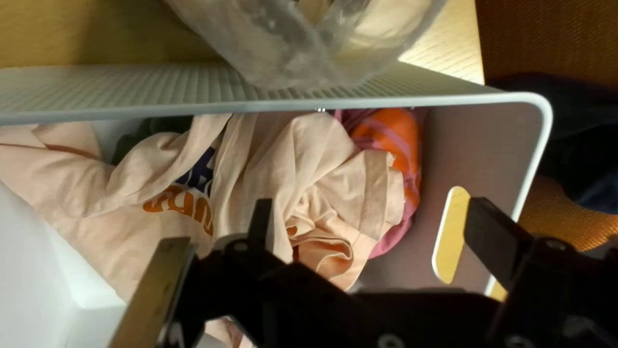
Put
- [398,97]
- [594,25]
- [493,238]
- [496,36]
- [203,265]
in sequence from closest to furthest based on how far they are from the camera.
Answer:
[203,265] < [493,238] < [398,97] < [594,25] < [496,36]

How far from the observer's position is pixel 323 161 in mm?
284

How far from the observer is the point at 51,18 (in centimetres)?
27.6

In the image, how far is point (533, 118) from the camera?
0.721 feet

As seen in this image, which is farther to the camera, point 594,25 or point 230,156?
point 594,25

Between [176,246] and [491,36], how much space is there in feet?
1.828

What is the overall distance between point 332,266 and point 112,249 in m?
0.199

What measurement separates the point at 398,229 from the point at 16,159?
32.8cm

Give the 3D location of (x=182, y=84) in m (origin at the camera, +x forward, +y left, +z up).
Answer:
(0.217, 0.077, 0.055)

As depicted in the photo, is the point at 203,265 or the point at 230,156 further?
the point at 230,156

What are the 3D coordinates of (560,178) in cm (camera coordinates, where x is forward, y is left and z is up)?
(47.6, -33.8, -0.5)

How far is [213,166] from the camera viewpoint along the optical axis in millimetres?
288

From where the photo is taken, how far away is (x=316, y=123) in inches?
10.85

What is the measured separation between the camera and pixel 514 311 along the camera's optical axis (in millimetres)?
76

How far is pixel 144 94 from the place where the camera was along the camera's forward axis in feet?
0.627

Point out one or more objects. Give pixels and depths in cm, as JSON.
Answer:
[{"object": "peach t-shirt", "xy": [333, 169], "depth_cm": 28.9}]

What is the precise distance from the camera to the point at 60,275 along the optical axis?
359 millimetres

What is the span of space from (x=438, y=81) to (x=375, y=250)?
6.88 inches
